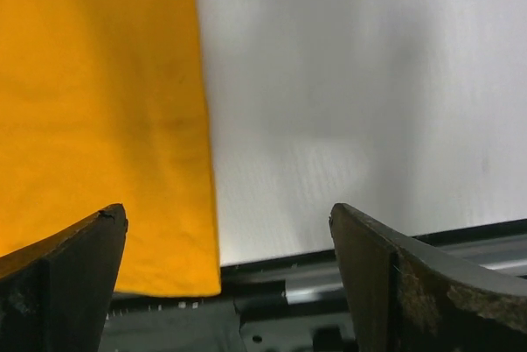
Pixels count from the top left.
How far does the orange cloth at column 31, row 120 sit from the gripper fingertips? Use a full sentence.
Answer: The distance from the fingertips to the orange cloth at column 31, row 120 is 12.6 centimeters.
